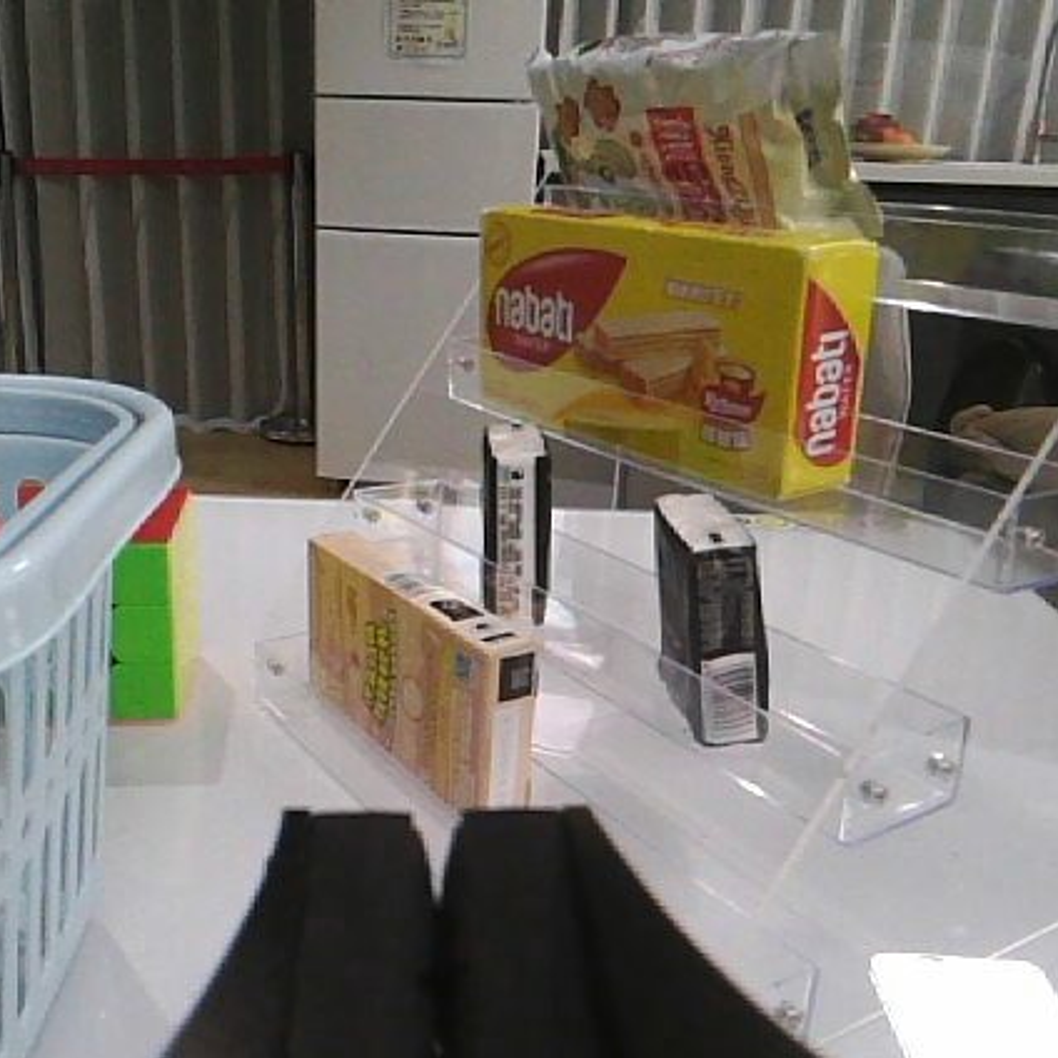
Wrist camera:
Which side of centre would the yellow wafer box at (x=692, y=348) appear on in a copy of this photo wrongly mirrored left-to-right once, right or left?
Left.
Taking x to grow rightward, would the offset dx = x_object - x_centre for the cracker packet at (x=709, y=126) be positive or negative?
Positive.
